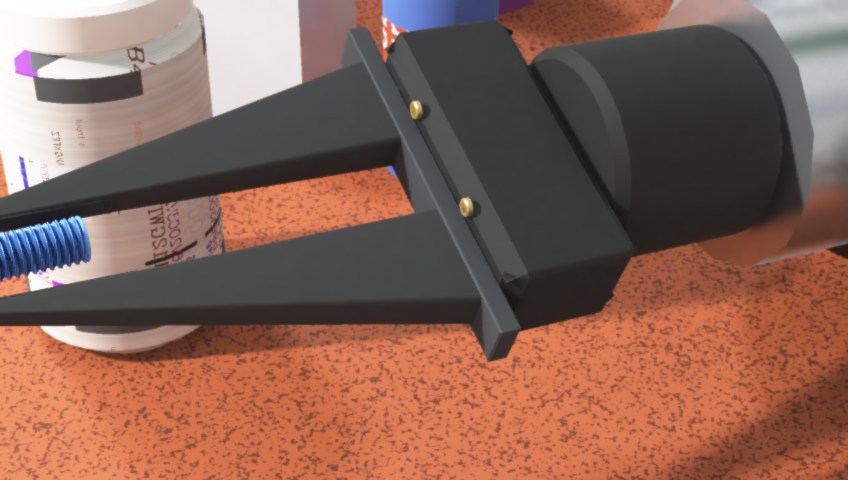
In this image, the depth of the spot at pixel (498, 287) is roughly 35.6 cm.
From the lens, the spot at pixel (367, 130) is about 38.0 cm away.
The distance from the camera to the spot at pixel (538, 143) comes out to 37.9 cm.
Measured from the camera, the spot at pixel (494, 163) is 37.1 cm away.
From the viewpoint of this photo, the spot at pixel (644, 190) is 37.4 cm away.
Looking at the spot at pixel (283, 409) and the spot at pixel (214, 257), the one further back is the spot at pixel (283, 409).
